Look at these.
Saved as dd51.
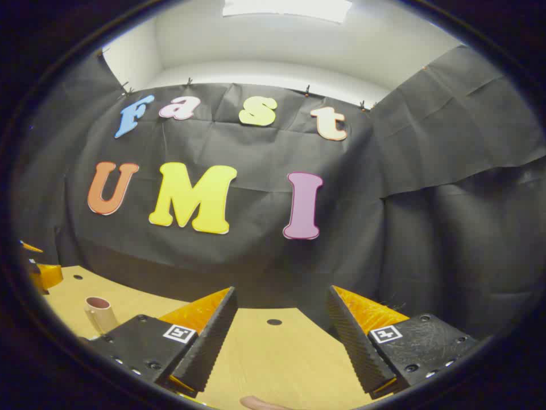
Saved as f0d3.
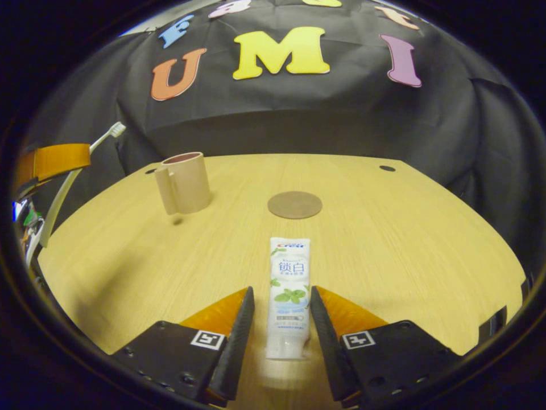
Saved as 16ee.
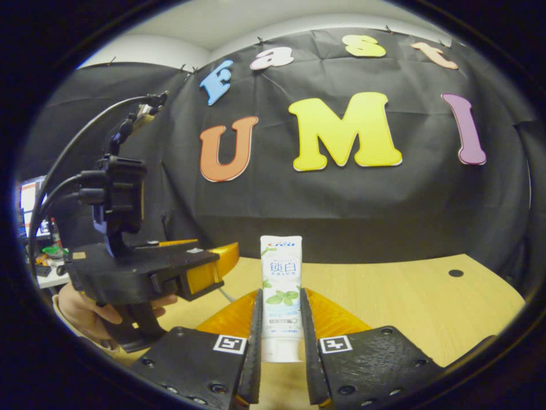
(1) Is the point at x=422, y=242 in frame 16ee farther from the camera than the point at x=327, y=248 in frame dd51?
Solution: nope
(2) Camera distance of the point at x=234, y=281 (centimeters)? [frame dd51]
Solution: 62.3 cm
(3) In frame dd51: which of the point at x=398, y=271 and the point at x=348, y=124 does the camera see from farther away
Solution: the point at x=348, y=124
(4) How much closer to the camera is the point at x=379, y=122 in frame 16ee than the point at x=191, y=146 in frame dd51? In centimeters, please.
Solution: 30.9 cm
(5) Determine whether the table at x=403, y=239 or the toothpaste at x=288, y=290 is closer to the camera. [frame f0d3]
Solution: the toothpaste
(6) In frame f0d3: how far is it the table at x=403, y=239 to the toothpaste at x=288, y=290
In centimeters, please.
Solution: 18.2 cm
